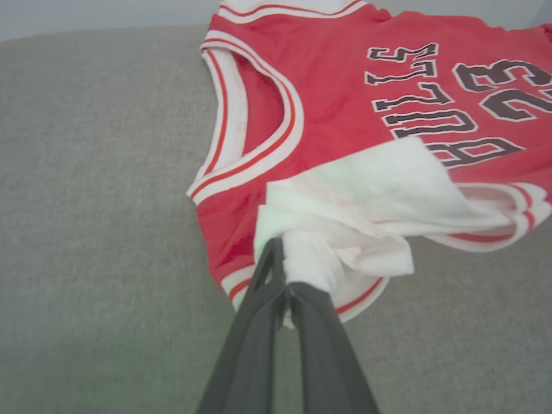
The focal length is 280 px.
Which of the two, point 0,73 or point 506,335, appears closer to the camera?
point 506,335

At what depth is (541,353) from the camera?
0.461ft

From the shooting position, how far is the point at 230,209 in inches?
6.56

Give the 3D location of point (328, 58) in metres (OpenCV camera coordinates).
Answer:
(0.046, -0.130, 0.239)

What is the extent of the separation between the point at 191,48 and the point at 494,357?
0.317 metres

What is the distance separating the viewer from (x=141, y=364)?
0.139m

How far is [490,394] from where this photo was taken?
0.134 m

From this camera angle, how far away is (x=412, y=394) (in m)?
0.135

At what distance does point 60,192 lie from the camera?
17.9 centimetres

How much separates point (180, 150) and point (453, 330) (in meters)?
0.196

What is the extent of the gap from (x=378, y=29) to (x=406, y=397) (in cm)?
29.6

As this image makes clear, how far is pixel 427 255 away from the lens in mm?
160

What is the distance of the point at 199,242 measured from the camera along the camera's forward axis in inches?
6.43

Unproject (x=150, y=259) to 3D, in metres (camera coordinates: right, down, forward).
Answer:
(-0.069, 0.029, 0.160)

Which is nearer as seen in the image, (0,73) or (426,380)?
(426,380)

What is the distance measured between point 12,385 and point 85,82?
0.213m

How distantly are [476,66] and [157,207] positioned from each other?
291 millimetres

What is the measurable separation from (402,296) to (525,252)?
0.284ft

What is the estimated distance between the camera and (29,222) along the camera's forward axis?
0.171 m

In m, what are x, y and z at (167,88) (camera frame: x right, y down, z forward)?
(-0.087, -0.095, 0.224)

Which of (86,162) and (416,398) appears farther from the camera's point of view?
(86,162)
